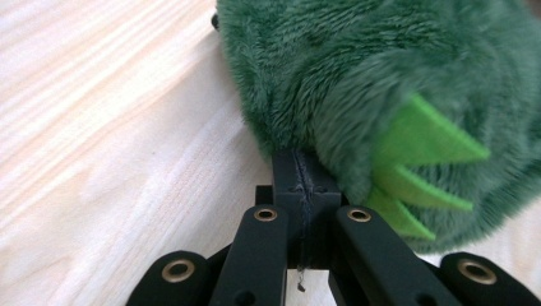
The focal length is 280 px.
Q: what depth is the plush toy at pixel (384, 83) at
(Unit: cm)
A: 8.3cm
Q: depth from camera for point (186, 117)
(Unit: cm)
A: 14.0cm
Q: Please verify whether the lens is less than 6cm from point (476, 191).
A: no
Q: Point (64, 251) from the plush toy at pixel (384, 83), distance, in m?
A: 0.133m
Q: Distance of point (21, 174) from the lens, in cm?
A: 11.9cm
